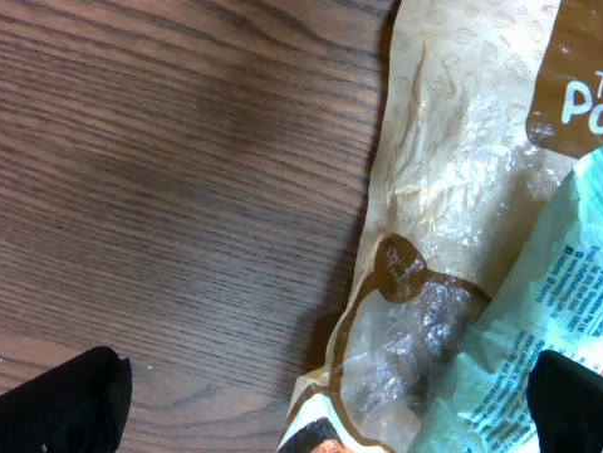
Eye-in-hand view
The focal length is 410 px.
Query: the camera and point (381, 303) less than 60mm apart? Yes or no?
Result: no
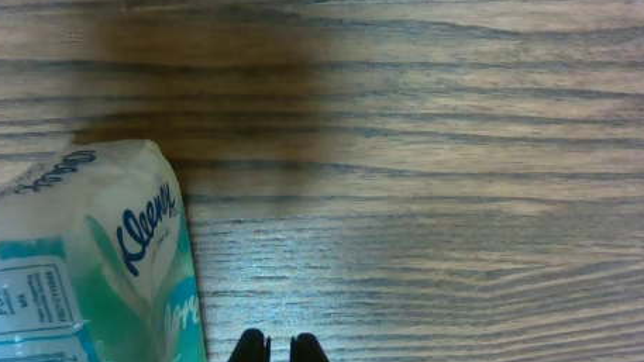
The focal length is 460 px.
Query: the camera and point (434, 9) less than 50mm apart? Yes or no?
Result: no
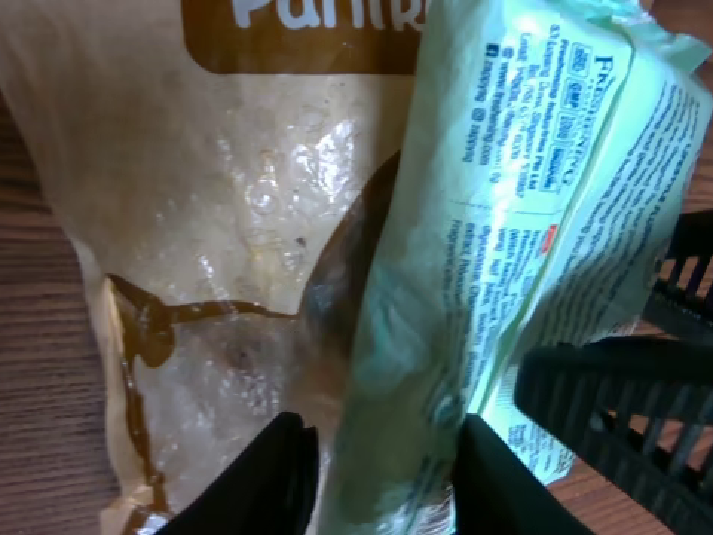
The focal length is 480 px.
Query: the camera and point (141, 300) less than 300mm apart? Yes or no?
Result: yes
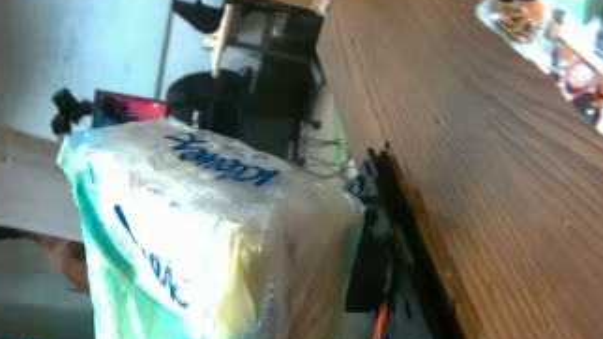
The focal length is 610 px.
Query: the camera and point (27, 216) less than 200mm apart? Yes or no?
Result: no
